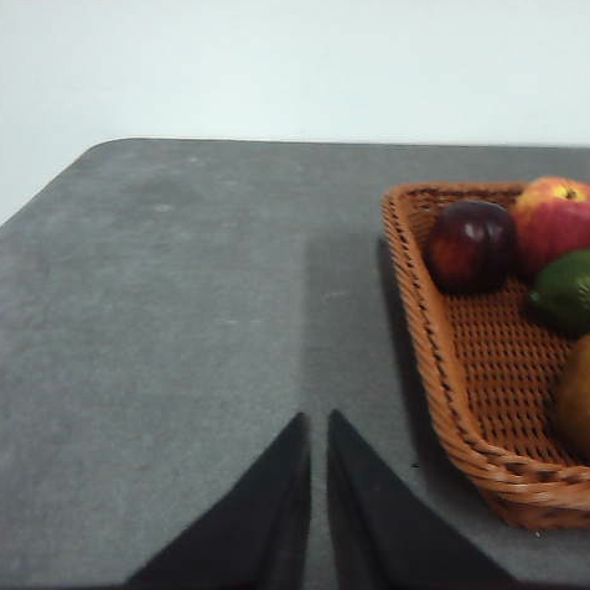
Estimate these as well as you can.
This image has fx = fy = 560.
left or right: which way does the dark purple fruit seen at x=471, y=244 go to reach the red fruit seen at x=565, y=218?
Right
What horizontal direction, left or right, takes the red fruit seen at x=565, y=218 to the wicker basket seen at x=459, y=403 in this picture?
Left
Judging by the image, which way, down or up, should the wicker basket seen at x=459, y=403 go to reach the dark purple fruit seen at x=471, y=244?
Up
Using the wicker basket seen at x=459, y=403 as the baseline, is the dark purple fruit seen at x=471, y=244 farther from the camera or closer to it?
Farther
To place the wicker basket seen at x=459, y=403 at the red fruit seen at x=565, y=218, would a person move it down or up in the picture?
Up
